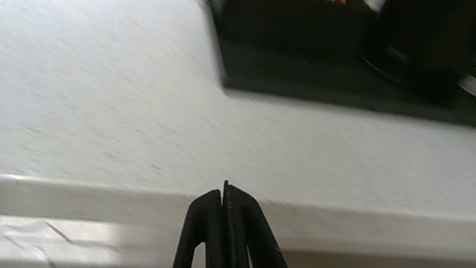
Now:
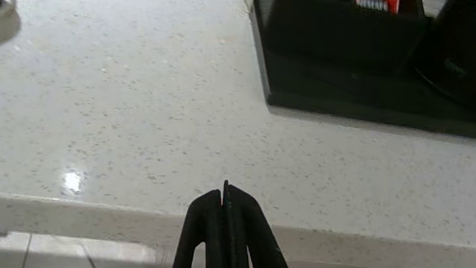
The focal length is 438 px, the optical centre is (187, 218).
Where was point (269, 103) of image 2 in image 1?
[224, 86]
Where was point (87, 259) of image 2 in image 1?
[49, 264]
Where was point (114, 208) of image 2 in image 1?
[71, 184]
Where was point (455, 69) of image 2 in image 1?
[396, 54]
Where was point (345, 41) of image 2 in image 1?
[294, 28]
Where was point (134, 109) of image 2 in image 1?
[89, 91]
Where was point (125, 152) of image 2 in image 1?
[82, 131]
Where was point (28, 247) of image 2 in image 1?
out of view
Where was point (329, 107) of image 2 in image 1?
[281, 88]
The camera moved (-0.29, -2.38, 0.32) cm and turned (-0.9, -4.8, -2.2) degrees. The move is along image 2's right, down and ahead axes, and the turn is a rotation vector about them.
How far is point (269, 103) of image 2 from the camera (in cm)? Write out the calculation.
Same point in image 1: (224, 86)
Lens distortion: small
With the camera's turn undone = (224, 86) rotated by (0.9, 4.8, 2.2) degrees = (267, 79)
Disparity in y = 79 - 103 = -24 px
Pixels from centre = 79 - 218 = -139 px
Depth = (focal length × move down - pixels from centre × move ahead) / disparity = (438 × (-2.38) - (-139) × 0.32) / (-24) = (-1042.44 - (-44.48)) / (-24) = -997.96 / (-24) = 41.6 cm
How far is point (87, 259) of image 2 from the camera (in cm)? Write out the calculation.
Same point in image 1: (49, 264)
Lens distortion: small
With the camera's turn undone = (49, 264) rotated by (0.9, 4.8, 2.2) degrees = (87, 252)
Disparity in y = 252 - 259 = -7 px, too small to triangulate
Depth ≈ 131.0 cm
